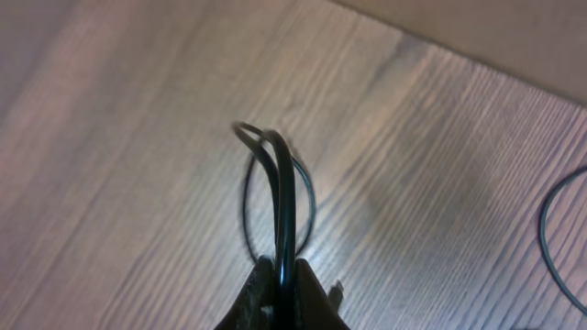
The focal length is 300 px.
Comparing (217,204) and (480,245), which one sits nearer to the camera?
(480,245)

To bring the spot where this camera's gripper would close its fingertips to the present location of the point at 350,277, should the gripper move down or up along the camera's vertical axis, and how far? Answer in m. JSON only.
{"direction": "down", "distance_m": 0.068}

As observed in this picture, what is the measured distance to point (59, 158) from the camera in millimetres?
342

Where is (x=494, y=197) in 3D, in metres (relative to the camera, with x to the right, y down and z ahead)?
(0.177, 0.030, 0.256)

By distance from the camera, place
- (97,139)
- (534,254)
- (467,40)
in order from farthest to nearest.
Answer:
1. (97,139)
2. (467,40)
3. (534,254)

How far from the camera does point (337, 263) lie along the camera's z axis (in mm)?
272

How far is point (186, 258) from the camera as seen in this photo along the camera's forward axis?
29.8 centimetres

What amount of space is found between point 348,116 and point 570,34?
194 mm

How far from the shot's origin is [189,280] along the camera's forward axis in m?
0.295

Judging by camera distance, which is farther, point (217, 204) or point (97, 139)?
point (97, 139)

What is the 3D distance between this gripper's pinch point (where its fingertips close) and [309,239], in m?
0.189

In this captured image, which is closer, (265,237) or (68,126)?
(265,237)

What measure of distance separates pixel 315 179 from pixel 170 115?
173 mm

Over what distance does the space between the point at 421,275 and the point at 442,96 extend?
16.3 centimetres

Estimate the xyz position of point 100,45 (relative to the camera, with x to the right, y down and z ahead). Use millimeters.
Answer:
(-228, -142, 353)

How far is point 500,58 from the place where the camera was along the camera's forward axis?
0.263 m

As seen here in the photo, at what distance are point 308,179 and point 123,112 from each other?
0.224m

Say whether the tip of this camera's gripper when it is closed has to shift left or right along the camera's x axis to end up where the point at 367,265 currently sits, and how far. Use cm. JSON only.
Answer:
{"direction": "right", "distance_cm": 6.9}

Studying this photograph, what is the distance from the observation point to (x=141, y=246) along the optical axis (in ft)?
1.013

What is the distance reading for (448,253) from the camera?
0.257m

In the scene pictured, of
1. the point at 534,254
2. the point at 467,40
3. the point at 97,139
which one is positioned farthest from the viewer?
the point at 97,139

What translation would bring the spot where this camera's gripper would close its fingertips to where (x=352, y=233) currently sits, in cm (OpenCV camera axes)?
(5.7, 2.9, 17.8)

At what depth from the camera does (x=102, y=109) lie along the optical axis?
34.1 cm

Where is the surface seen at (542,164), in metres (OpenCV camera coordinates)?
(0.216, 0.001, 0.253)

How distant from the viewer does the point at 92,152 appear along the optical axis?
0.335 m

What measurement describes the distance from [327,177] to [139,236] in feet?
0.674

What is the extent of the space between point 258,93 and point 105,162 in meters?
0.189
